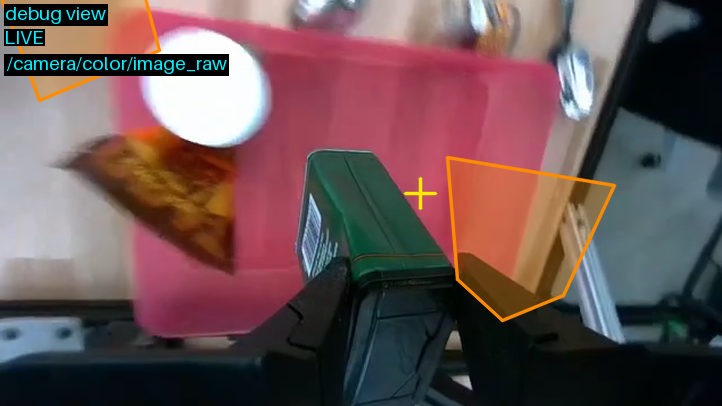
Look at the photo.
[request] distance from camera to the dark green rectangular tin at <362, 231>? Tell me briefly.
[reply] 4.1 inches, roughly.
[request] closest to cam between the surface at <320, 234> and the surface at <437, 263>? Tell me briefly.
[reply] Pretty sure it's the surface at <437, 263>.
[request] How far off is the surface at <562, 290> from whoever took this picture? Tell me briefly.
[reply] The surface at <562, 290> sits about 14.6 inches away.
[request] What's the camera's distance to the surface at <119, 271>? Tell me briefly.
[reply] Maybe 10.9 inches.
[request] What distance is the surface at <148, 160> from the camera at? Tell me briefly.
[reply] Estimated at 6.7 inches.
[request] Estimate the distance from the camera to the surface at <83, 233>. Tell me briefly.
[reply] Around 10.3 inches.
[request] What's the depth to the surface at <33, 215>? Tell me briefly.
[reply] It's 9.8 inches away.
